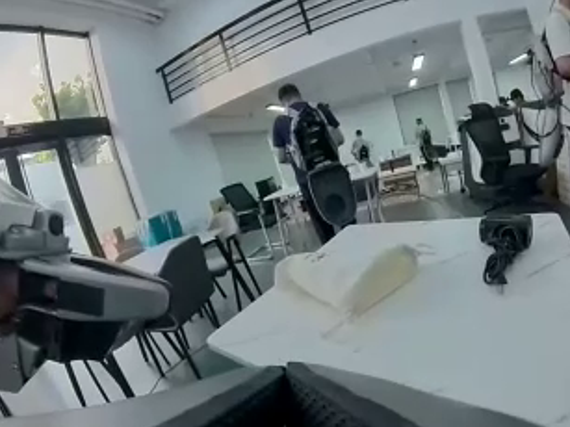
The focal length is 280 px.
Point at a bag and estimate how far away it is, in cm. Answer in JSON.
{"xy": [312, 142], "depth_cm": 198.2}
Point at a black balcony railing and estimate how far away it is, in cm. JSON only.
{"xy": [229, 47], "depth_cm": 437.1}
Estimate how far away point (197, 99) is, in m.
4.972
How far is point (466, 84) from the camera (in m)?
5.730
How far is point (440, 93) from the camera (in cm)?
572.8
